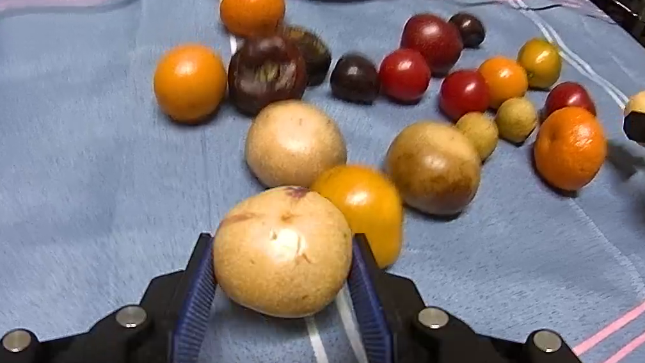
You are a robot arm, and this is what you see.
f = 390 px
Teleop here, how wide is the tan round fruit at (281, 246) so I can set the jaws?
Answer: 38 millimetres
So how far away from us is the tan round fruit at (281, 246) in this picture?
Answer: 100 millimetres
